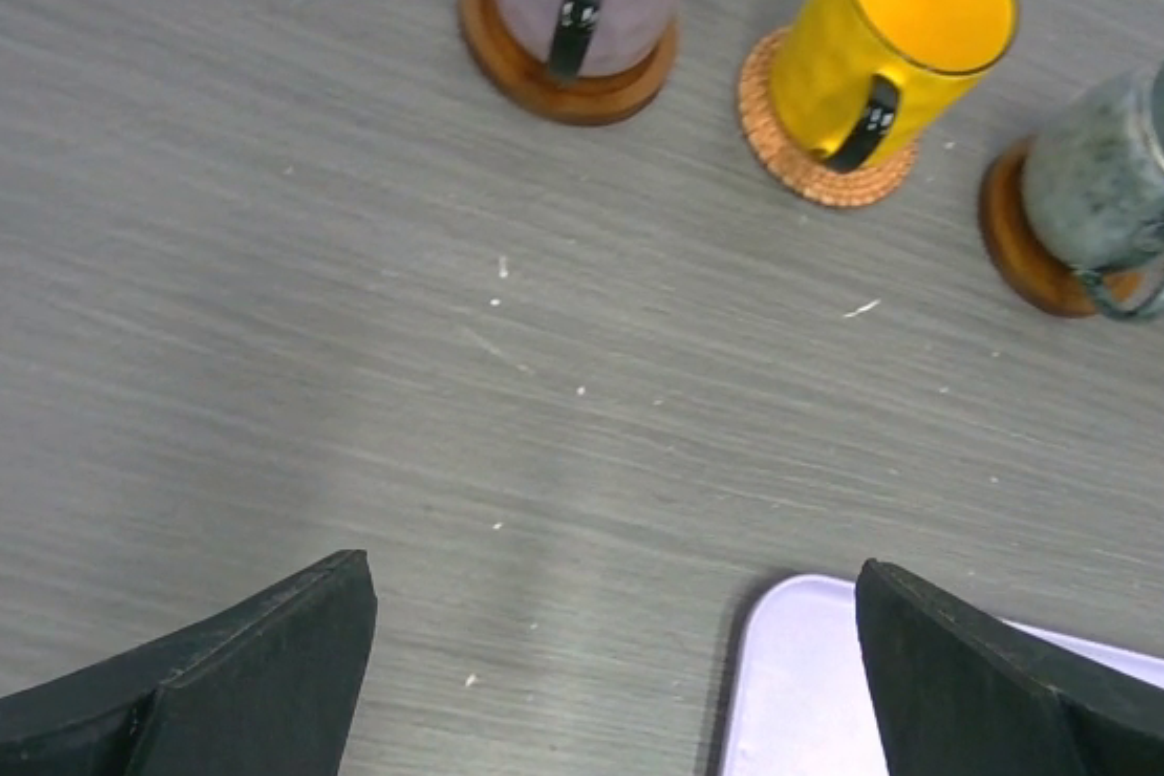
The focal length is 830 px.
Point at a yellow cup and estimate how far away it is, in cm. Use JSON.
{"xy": [888, 45], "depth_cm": 34.1}
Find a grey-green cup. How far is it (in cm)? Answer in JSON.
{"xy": [1158, 154], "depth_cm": 36.7}
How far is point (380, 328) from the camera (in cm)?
35.5
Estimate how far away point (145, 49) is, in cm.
34.8
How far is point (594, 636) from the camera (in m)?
0.358
